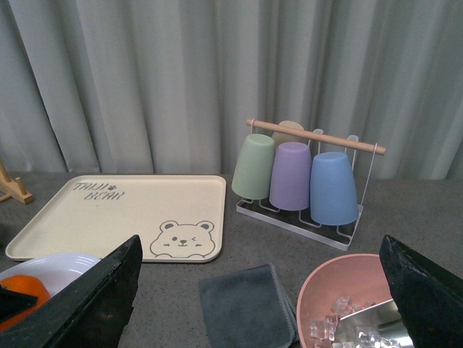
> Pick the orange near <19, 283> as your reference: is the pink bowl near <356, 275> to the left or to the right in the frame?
right
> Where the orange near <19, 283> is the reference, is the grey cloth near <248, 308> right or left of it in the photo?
right
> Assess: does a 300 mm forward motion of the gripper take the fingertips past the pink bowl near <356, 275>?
yes
